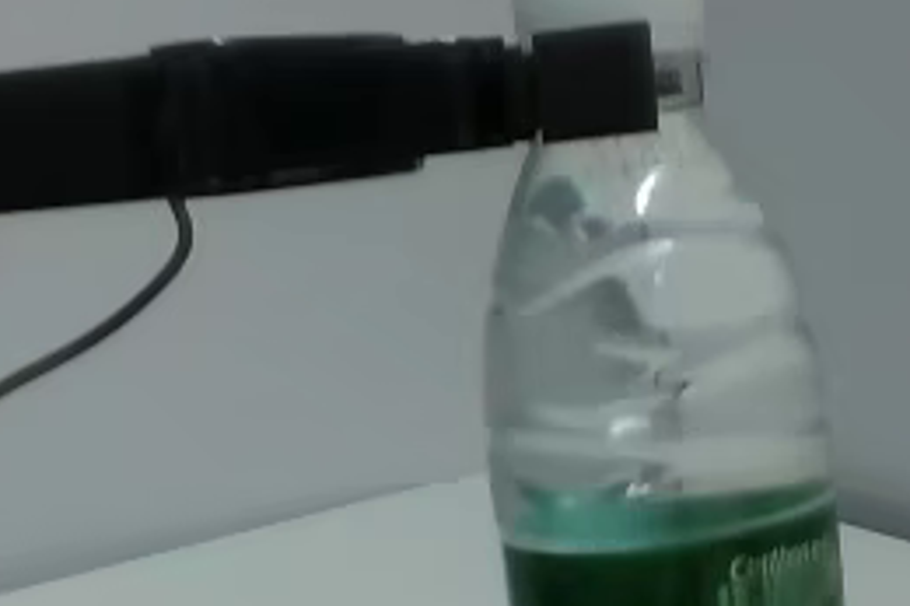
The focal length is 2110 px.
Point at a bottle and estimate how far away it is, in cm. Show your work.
Location: (656, 394)
Edge pixels: (504, 540), (832, 507)
Size in pixels = sqrt((832 - 504)^2 + (540 - 507)^2) = 330 px
True size ≈ 5.7 cm
Distance = focal length * true size / size in pixels = 2110 * 5.7 / 330 = 36.4 cm
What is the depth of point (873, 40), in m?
0.719
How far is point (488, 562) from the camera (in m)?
0.786
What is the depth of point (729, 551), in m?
0.356
